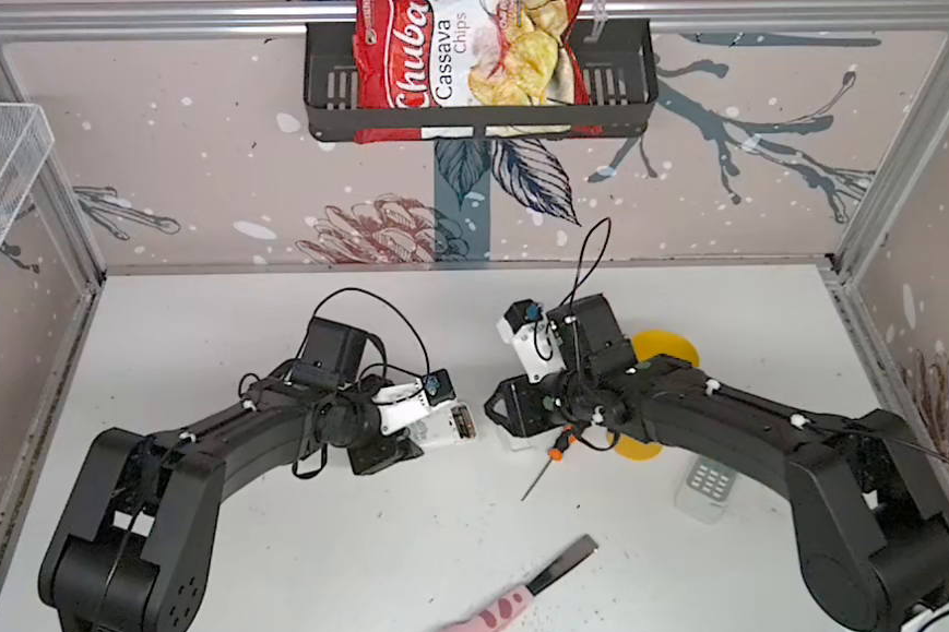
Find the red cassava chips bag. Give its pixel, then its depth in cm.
(433, 57), 88.8 cm
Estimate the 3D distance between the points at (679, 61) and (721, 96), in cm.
7.7
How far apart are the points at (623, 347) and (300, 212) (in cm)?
61.0
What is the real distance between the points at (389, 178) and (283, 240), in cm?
20.6
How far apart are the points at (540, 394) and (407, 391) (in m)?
0.144
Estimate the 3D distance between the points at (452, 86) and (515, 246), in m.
0.401
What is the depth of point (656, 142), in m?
1.125
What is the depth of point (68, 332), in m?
1.220
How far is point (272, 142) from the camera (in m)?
1.111
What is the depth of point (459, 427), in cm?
98.7
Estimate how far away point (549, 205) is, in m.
1.217
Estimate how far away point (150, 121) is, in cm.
108.7
